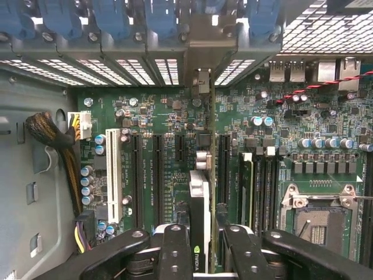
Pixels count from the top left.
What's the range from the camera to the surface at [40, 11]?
8.8cm

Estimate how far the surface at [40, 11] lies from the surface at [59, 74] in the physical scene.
6.8cm

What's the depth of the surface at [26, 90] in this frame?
15.3cm

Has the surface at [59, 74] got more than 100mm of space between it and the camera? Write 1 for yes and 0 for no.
1

